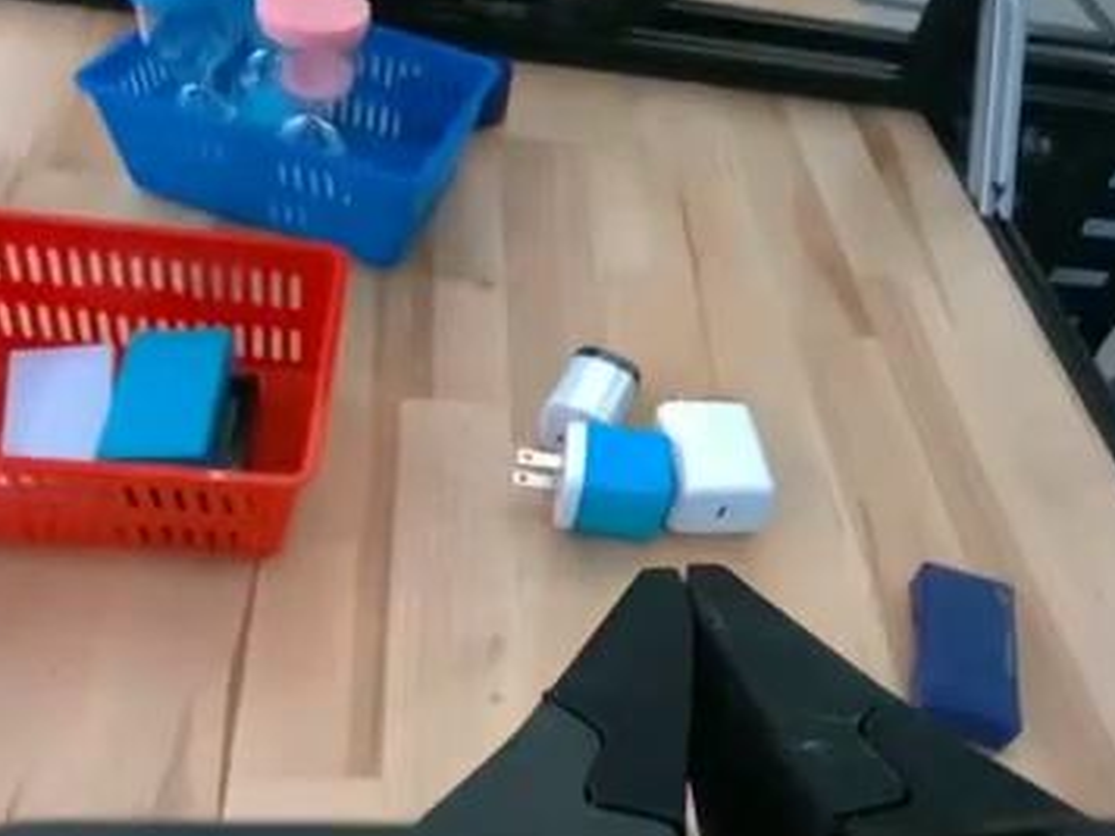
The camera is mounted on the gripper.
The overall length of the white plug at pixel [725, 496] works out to 51 millimeters.
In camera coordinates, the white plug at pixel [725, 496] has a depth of 364 millimeters.
